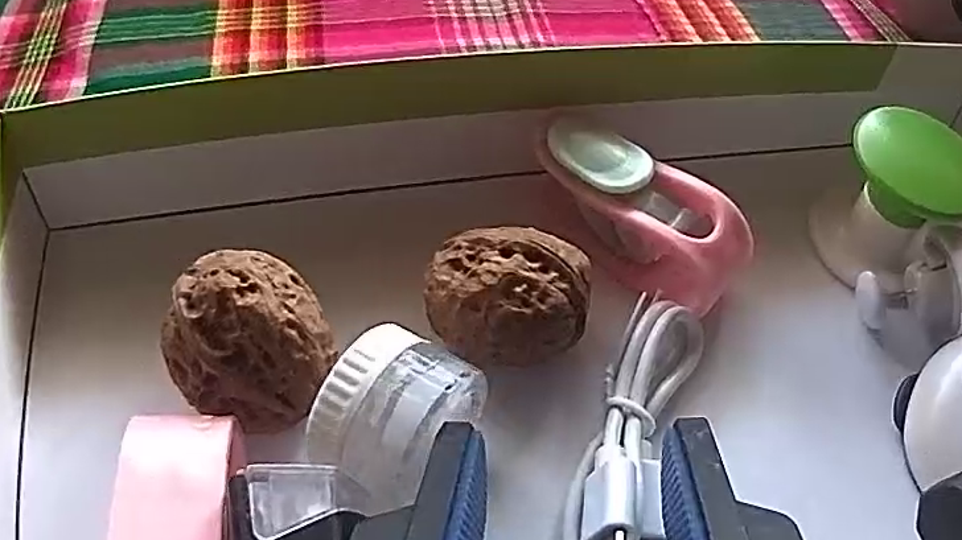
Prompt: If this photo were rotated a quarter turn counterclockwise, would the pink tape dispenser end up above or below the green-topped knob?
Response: below

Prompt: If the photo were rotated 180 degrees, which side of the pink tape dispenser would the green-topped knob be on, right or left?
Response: left

